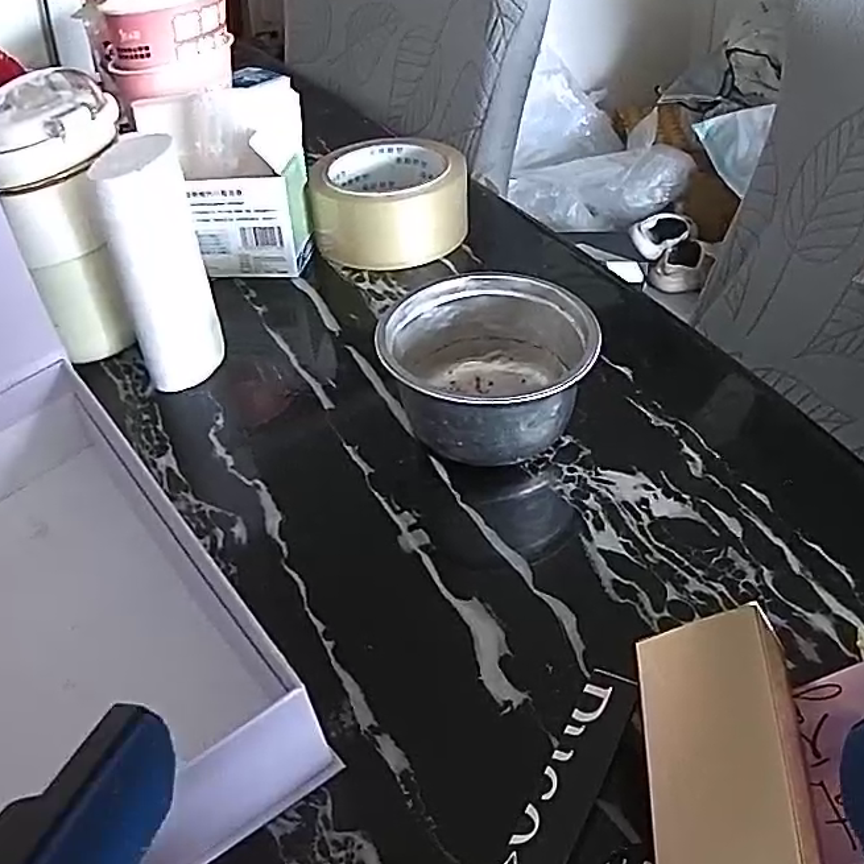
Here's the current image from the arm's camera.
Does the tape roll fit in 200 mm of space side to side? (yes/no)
yes

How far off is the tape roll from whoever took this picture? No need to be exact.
460 mm

